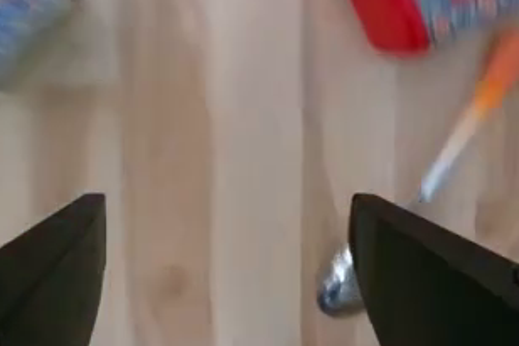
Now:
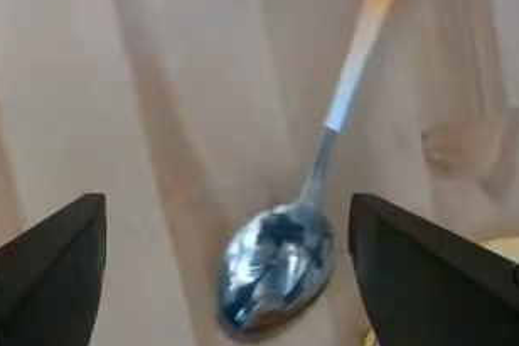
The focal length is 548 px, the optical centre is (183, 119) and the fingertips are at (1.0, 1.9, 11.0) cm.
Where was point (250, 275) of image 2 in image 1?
[343, 277]
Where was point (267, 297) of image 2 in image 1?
[354, 292]
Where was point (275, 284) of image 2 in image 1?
[355, 285]
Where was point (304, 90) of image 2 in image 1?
[408, 163]
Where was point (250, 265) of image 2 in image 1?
[345, 271]
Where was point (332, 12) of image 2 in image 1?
[439, 118]
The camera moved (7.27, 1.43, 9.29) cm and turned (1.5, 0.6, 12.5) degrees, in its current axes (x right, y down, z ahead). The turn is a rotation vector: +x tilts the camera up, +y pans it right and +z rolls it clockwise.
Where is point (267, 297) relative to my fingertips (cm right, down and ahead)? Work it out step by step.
Same point in image 1: (354, 292)
Lens distortion: small
Corrected for the turn = (354, 292) rotated by (-1.5, -0.6, -12.5) degrees = (384, 266)
Disparity in x = 384 - 267 = 117 px
Pixels from centre = 384 - 183 = 201 px
Depth = (focal length * move right - pixels from centre * move ahead) / disparity = (548 * 7.27 - 201 * 9.29) / 117 = (3983.96 - 1867.29) / 117 = 2116.67 / 117 = 18.1 cm
Right of the camera = (x - centre x) * depth / focal length = (267 - 183) * 18.1 / 548 = 2.8 cm
Down from the camera = (y - centre y) * depth / focal length = (297 - 119) * 18.1 / 548 = 5.9 cm
From the fingertips = (right, down, depth) - fingertips = (2.8, 5.9, 18.1) - (1.0, 1.9, 11.0) = (1.8, 4.0, 7.1) cm
Between the fingers? no
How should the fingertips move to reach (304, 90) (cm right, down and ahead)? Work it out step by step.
Same point in image 1: (408, 163)
Lens distortion: small
Corrected for the turn = (408, 163) rotated by (-1.5, -0.6, -12.5) degrees = (407, 128)
Disparity in x = 407 - 304 = 103 px
Pixels from centre = 407 - 183 = 224 px
Depth = (focal length * move right - pixels from centre * move ahead) / disparity = (548 * 7.27 - 224 * 9.29) / 103 = (3983.96 - 2080.96) / 103 = 1903 / 103 = 18.5 cm
Right of the camera = (x - centre x) * depth / focal length = (304 - 183) * 18.5 / 548 = 4.1 cm
Down from the camera = (y - centre y) * depth / focal length = (90 - 119) * 18.5 / 548 = -1.0 cm
From the fingertips = (right, down, depth) - fingertips = (4.1, -1.0, 18.5) - (1.0, 1.9, 11.0) = (3.1, -2.9, 7.5) cm
Between the fingers? no
